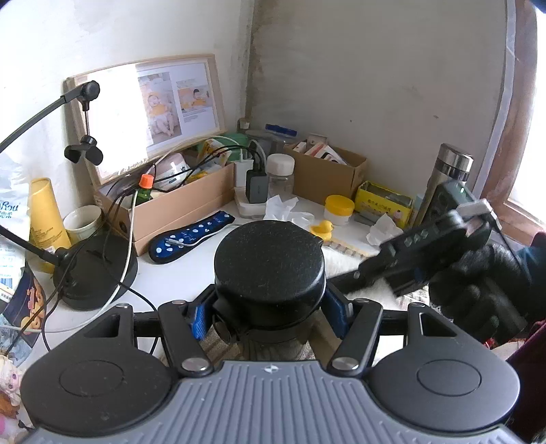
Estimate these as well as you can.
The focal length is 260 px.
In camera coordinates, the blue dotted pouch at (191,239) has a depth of 45.2 cm.
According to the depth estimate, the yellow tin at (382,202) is 54.5 cm from the camera.
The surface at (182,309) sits 9.3 cm from the camera.
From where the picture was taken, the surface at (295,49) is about 58.7 cm away.
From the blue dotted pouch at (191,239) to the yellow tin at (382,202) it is 42.0 cm.
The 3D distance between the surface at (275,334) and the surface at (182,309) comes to 4.4 cm.
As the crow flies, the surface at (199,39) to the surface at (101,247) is 53.7 cm.
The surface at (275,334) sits 11.0 cm from the camera.
